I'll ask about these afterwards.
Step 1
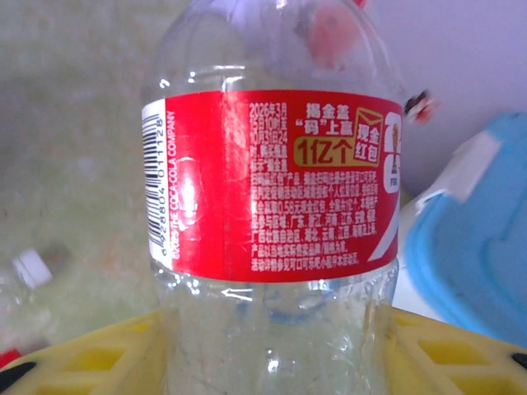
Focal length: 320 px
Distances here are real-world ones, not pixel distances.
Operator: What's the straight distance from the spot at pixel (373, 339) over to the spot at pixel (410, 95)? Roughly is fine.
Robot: Roughly 404mm in a straight line.
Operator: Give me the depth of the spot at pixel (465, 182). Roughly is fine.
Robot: I'd say 249mm.
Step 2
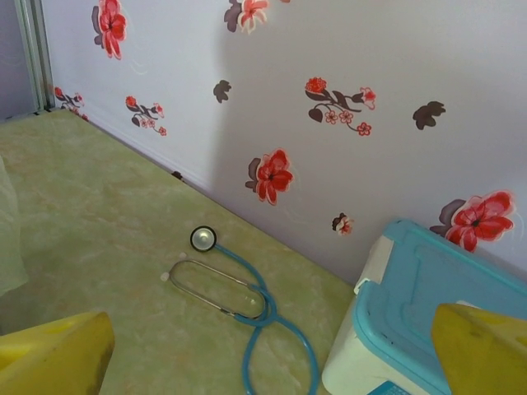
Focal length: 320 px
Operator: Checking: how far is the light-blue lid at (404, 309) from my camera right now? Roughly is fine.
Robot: Roughly 354mm.
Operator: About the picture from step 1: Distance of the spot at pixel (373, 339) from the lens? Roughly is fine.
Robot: Around 71mm.
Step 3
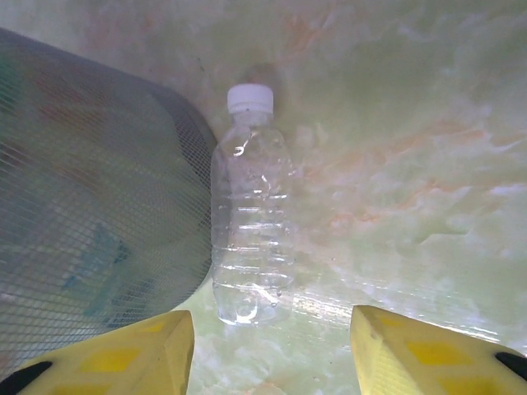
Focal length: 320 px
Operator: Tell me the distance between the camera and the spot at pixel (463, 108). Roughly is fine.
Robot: The camera is 184mm from the spot at pixel (463, 108).
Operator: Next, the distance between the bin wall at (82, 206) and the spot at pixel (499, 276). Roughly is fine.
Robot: Best guess: 230mm.
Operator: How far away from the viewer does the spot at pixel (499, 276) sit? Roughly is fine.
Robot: Maybe 185mm.
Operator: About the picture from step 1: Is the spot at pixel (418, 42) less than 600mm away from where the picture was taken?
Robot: Yes.
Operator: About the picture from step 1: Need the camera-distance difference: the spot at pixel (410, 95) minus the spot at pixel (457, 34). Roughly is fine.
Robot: Around 71mm deeper.
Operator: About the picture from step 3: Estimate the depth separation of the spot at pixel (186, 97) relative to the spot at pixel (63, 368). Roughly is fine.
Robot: About 207mm further away.
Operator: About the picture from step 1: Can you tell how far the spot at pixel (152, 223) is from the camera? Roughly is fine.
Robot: I'd say 64mm.
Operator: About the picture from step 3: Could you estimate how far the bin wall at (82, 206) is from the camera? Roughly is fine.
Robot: 153mm from the camera.
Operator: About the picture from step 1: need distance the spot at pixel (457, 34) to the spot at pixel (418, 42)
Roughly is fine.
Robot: I'd say 40mm.
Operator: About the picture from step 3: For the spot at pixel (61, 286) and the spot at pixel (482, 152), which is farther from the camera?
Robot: I'd go with the spot at pixel (482, 152).
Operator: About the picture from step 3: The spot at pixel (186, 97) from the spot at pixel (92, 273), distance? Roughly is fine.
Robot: approx 167mm
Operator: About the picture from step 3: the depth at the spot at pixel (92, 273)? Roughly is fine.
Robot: 156mm or so.
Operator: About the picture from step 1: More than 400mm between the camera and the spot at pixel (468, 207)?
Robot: No.
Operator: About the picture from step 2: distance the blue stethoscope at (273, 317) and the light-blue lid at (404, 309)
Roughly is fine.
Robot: Around 207mm.
